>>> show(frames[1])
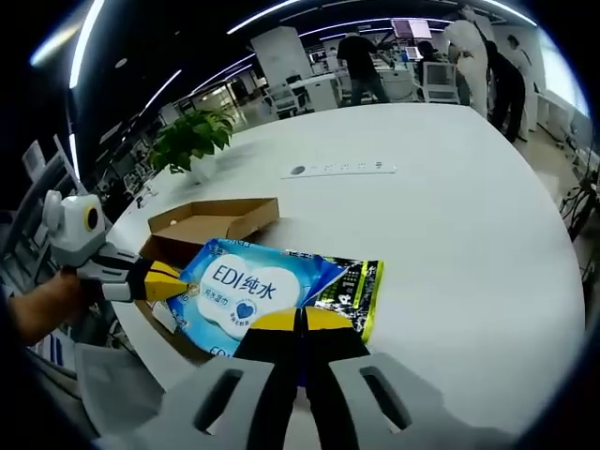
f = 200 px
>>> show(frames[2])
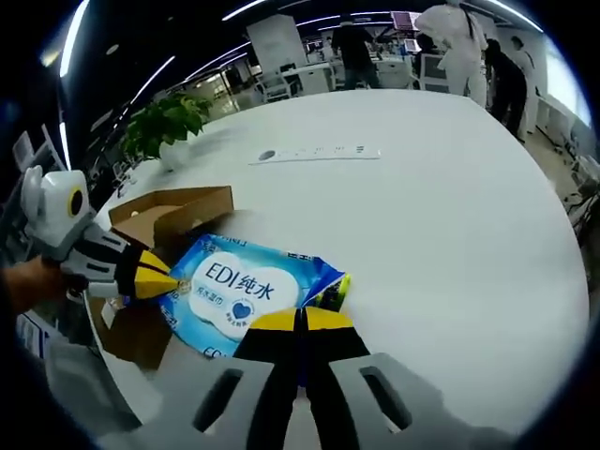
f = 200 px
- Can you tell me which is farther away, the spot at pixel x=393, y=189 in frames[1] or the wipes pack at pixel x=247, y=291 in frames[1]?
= spot at pixel x=393, y=189 in frames[1]
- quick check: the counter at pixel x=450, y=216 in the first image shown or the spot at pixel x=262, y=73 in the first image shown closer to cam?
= counter at pixel x=450, y=216 in the first image shown
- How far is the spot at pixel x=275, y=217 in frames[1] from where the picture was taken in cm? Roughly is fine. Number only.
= 37
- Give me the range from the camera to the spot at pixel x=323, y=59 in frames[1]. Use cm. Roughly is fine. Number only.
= 395
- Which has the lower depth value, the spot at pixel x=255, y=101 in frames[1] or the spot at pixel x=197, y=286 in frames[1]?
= spot at pixel x=197, y=286 in frames[1]
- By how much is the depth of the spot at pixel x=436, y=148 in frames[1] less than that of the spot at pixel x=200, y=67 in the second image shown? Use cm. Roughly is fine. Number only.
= 370
